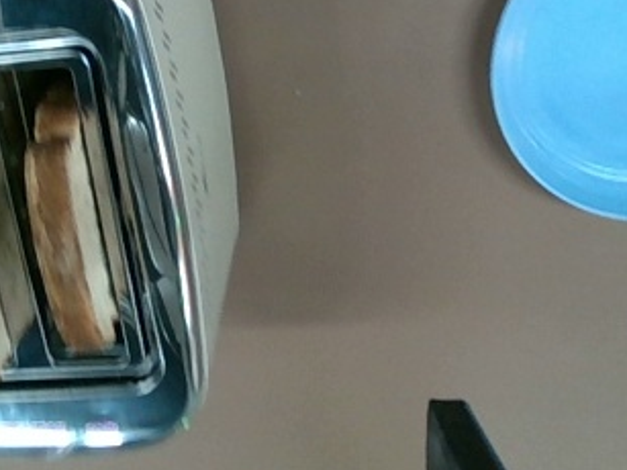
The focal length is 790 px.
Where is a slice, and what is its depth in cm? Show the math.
Pixel: (62, 201)
Edges: (30, 227), (96, 214)
Size in pixels = √((96 - 30)² + (227 - 214)²) = 67 px
Actual size ≈ 2.6 cm
Distance = focal length × actual size / size in pixels = 790 × 2.6 / 67 = 30.7 cm
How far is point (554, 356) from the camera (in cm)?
54.4
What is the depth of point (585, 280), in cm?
52.2
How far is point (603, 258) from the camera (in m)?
0.515
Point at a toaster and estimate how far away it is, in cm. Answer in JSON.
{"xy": [7, 64], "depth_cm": 30.5}
